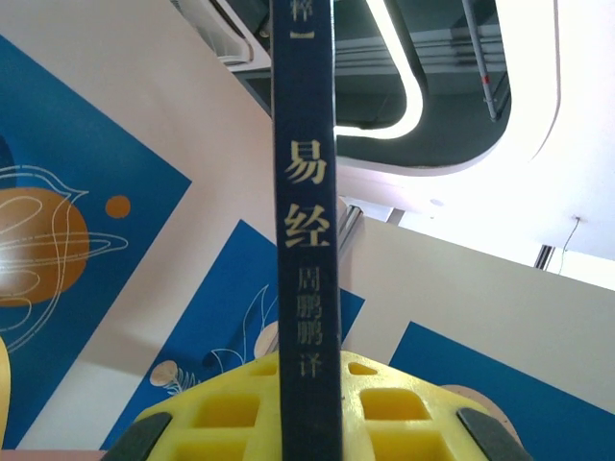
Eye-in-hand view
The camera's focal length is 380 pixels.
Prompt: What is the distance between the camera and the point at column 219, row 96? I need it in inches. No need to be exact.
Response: About 24 inches.

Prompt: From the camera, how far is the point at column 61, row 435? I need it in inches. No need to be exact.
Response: About 22 inches.

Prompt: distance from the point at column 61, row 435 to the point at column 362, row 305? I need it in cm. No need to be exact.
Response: About 57 centimeters.

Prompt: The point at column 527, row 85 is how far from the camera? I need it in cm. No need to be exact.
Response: About 170 centimeters.

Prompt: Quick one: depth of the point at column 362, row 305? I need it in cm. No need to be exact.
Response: About 82 centimeters.

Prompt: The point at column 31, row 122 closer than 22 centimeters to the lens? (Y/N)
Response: N.

